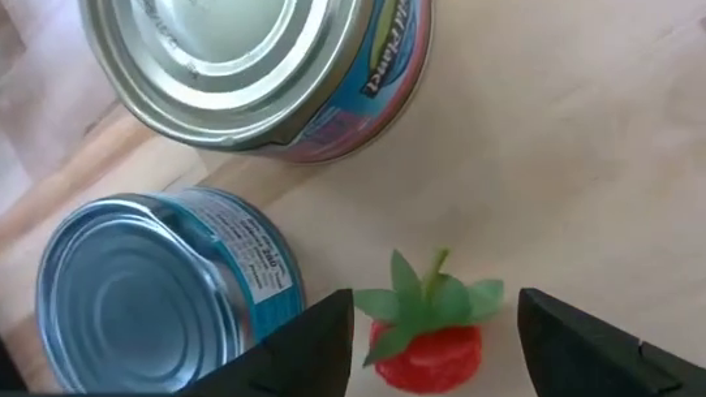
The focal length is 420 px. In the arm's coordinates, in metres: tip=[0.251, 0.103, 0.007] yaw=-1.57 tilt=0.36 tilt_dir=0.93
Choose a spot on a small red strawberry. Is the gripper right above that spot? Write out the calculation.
Small red strawberry: at (426, 357)
Where the gripper would land: (450, 286)
Gap right in the image ≈ -0.005 m
Gap up in the image ≈ -0.019 m
Image right, in the arm's axes = (cos(yaw), sin(yaw)) = (cos(-1.57), sin(-1.57)) = (0.001, -1.000)
Image up, in the arm's axes = (-sin(yaw), cos(yaw)) = (1.000, 0.001)
Move = gap right × image right + gap up × image up = -0.005 × (0.001, -1.000) + (-0.019) × (1.000, 0.001) = (-0.019, 0.005) m
New position = tip + move = (0.251, 0.103) + (-0.019, 0.005) = (0.232, 0.108) m
Length of the move = √((-0.019)² + 0.005²) = 0.01965 m
Lined up (within 0.02 m)? 0.01965 < 0.02, so yes
